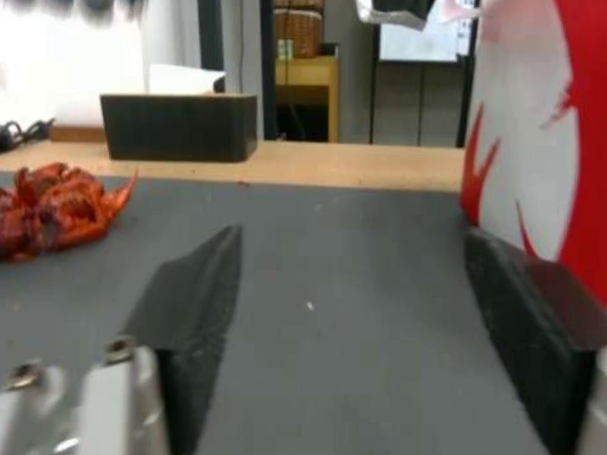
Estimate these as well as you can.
**Which is farther out, the spot at pixel (600,410) or the mat seen at (335,289)? Reply in plain English.**
the mat seen at (335,289)

**does the spot at pixel (287,362) sit closer to the lens than the spot at pixel (152,380) does**
No.

**which one closer to camera, the spot at pixel (16,271) or the spot at pixel (253,151)? Reply in plain English.**
The spot at pixel (16,271) is the nearer one.

**depth from camera for the spot at pixel (424,232)
A rough figure will do. Reply in plain English.**
43cm or so.

**Compute the depth of the spot at pixel (342,239) in camera coordinates. A rough figure will do. Reply in plain English.**
Around 42cm.

**how far is the mat seen at (335,289) from the spot at pixel (287,362) in real life
A rough figure will do. Reply in plain English.**
Around 9cm, point to point.

